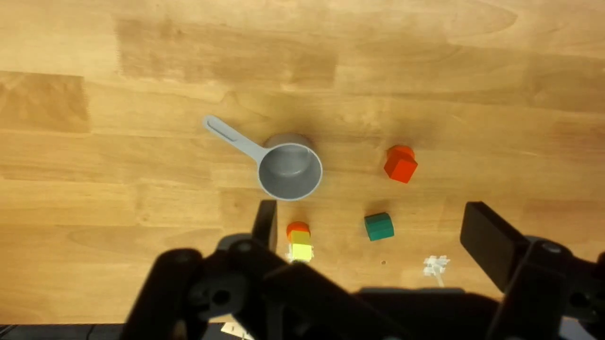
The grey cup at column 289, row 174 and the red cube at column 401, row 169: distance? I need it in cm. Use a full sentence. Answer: Measured point to point, the grey cup at column 289, row 174 and the red cube at column 401, row 169 are 16.1 cm apart.
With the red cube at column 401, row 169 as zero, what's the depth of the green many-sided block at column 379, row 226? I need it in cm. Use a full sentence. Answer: Relative to the red cube at column 401, row 169, the green many-sided block at column 379, row 226 is further back by 7.4 cm.
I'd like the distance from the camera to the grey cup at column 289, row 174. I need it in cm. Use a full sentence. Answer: Measured from the camera, the grey cup at column 289, row 174 is 51.9 cm away.
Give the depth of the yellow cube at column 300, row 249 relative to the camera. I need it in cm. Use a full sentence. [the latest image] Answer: The yellow cube at column 300, row 249 sits 52.0 cm from the camera.
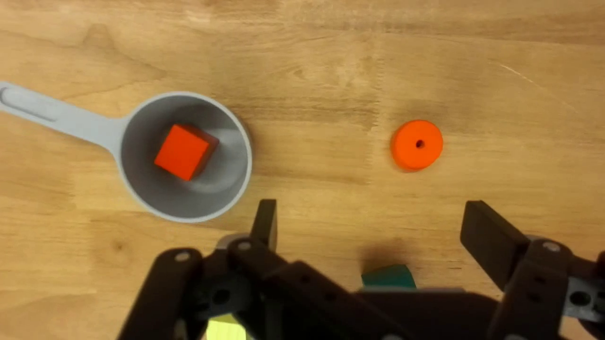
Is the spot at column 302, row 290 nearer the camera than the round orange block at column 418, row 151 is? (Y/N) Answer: Y
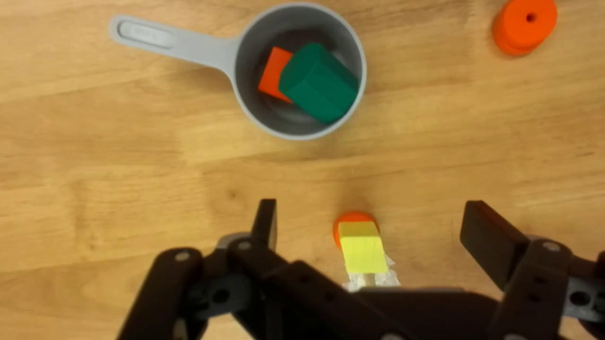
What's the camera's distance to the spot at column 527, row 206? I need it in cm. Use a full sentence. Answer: In camera coordinates, the spot at column 527, row 206 has a depth of 28.7 cm.
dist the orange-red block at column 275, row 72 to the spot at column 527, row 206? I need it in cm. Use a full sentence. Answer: The vector from the orange-red block at column 275, row 72 to the spot at column 527, row 206 has a length of 23.1 cm.
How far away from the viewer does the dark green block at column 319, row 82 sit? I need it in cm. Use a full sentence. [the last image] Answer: The distance from the camera to the dark green block at column 319, row 82 comes out to 20.8 cm.
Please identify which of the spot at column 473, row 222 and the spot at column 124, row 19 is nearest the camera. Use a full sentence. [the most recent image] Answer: The spot at column 473, row 222 and the spot at column 124, row 19 differ in depth, and the closer of them is the spot at column 473, row 222.
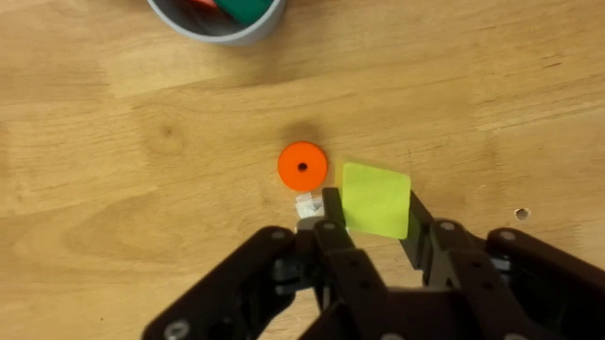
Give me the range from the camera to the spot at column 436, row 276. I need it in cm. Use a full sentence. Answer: The depth of the spot at column 436, row 276 is 11.6 cm.
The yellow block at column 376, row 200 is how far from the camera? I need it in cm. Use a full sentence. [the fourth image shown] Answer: Looking through the camera, the yellow block at column 376, row 200 is about 14.7 cm away.
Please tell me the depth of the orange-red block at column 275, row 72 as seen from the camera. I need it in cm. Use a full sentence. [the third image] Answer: In camera coordinates, the orange-red block at column 275, row 72 has a depth of 24.2 cm.
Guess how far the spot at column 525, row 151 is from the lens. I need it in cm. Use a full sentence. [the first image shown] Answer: The spot at column 525, row 151 lies at roughly 54.0 cm from the camera.
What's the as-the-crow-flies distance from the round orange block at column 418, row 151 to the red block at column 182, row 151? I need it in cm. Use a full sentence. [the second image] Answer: In the real scene, the round orange block at column 418, row 151 and the red block at column 182, row 151 are separated by 17.4 cm, point to point.
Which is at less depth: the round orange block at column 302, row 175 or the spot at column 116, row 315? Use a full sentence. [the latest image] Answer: Comparing how far the round orange block at column 302, row 175 and the spot at column 116, row 315 are from the camera, the nearer is the round orange block at column 302, row 175.
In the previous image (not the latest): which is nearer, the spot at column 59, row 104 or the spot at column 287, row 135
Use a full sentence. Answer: Between the spot at column 59, row 104 and the spot at column 287, row 135, the one that comes first in depth is the spot at column 287, row 135.
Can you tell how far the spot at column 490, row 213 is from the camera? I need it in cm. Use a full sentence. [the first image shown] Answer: From the lens, the spot at column 490, row 213 is about 13.7 cm away.
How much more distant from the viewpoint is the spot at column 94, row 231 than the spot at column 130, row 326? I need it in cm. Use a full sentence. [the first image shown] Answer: The range offset of the spot at column 94, row 231 beyond the spot at column 130, row 326 is 45.8 cm.
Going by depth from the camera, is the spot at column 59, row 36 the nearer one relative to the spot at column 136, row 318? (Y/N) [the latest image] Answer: Y
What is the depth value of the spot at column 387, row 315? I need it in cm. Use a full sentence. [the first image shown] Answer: The camera is separated from the spot at column 387, row 315 by 8.1 cm.
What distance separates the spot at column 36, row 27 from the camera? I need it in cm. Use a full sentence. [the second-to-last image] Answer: Measured from the camera, the spot at column 36, row 27 is 28.4 cm away.
